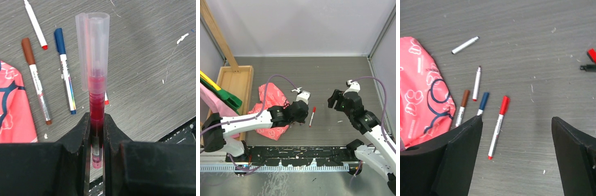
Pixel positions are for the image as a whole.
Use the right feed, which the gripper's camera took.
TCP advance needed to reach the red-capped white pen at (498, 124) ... 10.0 cm
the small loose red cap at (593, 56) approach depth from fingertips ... 17.8 cm
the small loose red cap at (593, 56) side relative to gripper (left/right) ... Right
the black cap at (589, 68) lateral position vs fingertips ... Right by 13.8 cm
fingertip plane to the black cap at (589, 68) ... 16.2 cm
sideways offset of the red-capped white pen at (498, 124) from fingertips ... Left by 4.1 cm
